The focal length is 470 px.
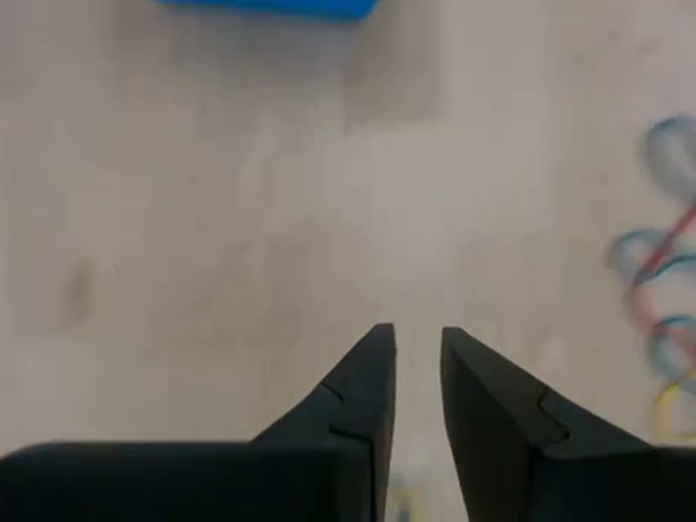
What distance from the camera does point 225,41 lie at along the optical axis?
0.667 feet

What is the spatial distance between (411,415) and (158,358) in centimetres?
11.0

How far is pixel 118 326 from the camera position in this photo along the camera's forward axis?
199 mm

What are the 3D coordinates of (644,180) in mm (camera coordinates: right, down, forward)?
(141, -38, 213)

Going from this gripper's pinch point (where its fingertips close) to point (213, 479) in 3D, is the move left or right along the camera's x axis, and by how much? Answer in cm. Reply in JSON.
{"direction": "left", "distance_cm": 2.7}

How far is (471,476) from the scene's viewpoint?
0.08 meters

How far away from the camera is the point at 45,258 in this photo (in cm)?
19.8

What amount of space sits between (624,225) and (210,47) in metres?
0.20

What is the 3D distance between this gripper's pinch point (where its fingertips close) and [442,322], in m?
0.10

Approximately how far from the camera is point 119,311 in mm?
199

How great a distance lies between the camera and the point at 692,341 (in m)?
0.21

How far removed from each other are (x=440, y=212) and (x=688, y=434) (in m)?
0.16

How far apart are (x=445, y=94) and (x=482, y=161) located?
0.03m

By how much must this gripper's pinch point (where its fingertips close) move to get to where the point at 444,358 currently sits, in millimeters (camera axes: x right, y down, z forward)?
(3, 2, -10)

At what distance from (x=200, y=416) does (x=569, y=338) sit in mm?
166

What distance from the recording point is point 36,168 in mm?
199

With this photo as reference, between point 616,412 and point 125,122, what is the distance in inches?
9.96

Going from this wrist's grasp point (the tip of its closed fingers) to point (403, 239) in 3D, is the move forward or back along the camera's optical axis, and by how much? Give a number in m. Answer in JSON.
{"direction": "forward", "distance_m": 0.098}

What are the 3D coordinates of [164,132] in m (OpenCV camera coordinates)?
(-0.077, -0.054, 0.202)

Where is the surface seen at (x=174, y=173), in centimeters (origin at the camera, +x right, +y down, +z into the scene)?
(-7.2, -3.7, 20.2)

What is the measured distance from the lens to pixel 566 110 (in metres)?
0.21

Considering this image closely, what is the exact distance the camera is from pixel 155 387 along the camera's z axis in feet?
0.66
